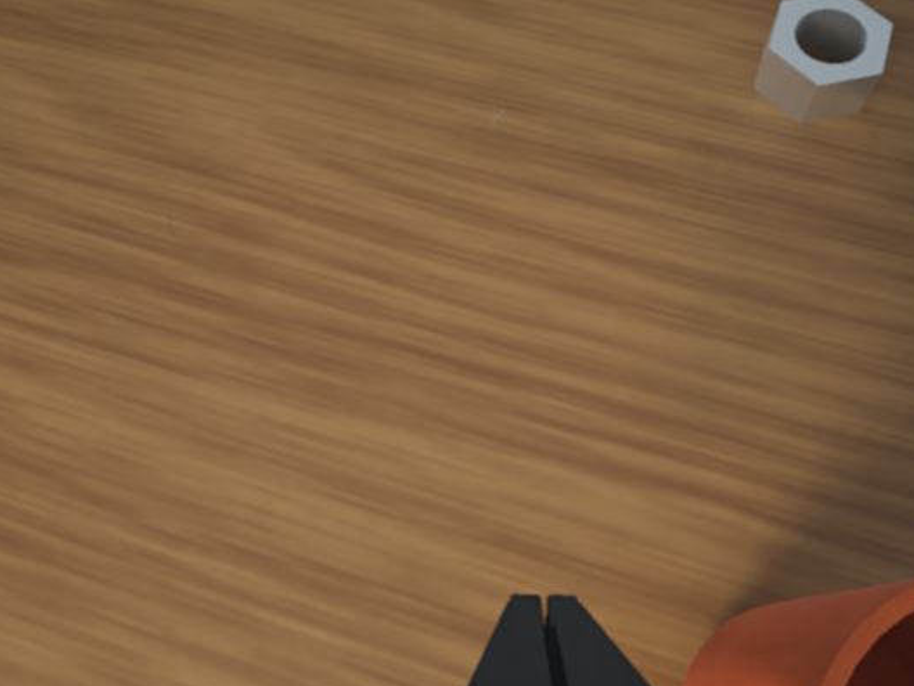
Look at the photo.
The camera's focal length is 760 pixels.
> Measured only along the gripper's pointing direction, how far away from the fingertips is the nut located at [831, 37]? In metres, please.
0.128 metres
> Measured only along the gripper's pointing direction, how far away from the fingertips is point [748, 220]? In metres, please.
0.107 metres
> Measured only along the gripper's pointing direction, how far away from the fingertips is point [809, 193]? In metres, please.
0.111 metres
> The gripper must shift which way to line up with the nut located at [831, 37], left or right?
Right
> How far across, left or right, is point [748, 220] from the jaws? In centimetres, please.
Right 7.7 centimetres
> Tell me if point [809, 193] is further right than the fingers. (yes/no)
Yes
